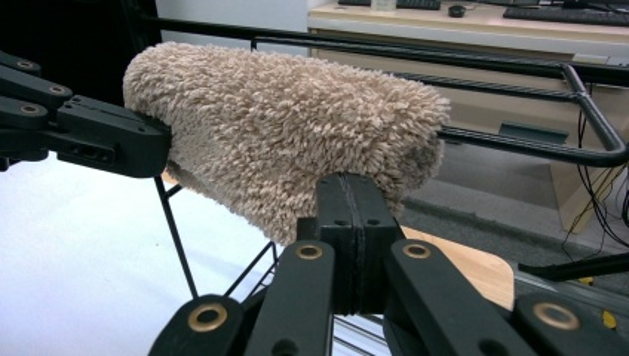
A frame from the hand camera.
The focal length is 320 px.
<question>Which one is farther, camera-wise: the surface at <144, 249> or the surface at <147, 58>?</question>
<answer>surface at <144, 249></answer>
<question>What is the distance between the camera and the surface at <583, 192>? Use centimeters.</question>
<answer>122.5</answer>
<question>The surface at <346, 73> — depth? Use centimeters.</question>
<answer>11.9</answer>
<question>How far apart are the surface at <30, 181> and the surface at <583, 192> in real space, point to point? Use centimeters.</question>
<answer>165.8</answer>
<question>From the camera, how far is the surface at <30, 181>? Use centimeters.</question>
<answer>53.3</answer>
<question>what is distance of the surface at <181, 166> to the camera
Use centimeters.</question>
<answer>14.9</answer>
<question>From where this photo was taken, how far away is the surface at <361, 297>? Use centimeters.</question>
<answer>7.8</answer>
